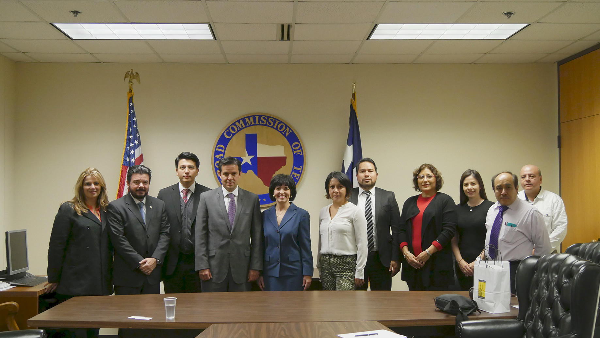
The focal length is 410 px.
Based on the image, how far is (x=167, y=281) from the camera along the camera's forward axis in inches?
143

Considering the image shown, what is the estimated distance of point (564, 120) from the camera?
516 cm

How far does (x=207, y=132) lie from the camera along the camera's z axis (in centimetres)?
516

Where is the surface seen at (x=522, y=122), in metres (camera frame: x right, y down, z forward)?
(2.85, -0.60, 5.32)

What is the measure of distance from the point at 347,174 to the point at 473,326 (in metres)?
2.88

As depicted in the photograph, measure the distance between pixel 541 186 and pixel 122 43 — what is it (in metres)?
5.01

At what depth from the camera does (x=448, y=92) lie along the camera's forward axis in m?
5.30

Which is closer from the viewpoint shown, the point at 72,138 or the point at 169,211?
the point at 169,211

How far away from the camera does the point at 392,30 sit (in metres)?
4.21

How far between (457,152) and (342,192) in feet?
8.04

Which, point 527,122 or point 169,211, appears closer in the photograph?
point 169,211

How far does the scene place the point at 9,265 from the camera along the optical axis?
11.0 ft

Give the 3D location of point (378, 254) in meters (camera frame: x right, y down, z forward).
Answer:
(0.70, 0.77, 3.72)

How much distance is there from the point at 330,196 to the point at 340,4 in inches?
65.6

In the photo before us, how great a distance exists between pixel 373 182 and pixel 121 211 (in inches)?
87.1

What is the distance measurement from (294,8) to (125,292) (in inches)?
109

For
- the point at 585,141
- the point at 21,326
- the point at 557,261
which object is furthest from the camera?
the point at 585,141

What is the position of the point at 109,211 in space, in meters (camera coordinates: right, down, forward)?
(-1.55, 0.34, 3.38)

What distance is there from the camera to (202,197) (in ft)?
11.5

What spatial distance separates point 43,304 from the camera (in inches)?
130

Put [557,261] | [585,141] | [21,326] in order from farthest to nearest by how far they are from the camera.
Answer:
[585,141], [21,326], [557,261]

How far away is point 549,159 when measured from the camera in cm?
530

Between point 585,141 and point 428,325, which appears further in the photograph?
point 585,141
